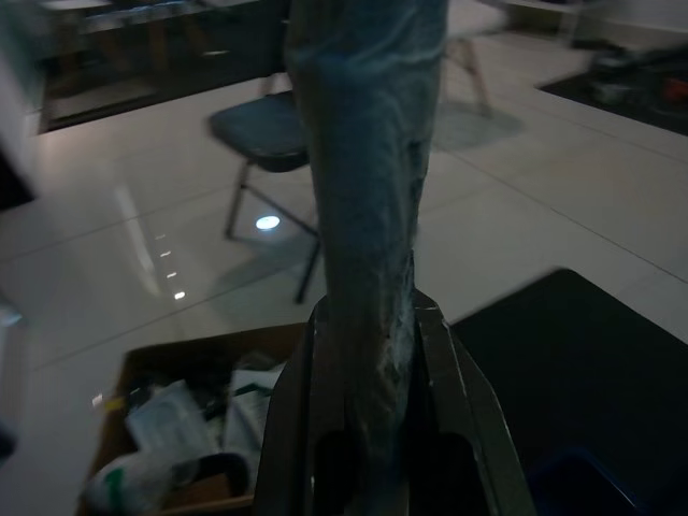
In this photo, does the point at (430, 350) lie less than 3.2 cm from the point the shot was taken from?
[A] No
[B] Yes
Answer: [A]
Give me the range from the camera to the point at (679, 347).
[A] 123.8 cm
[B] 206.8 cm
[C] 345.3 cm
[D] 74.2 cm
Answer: [D]
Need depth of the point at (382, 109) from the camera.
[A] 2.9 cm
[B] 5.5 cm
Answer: [B]
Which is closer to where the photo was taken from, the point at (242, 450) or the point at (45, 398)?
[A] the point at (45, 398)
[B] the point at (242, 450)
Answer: [B]
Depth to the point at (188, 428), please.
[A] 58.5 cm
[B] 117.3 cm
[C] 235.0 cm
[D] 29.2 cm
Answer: [A]
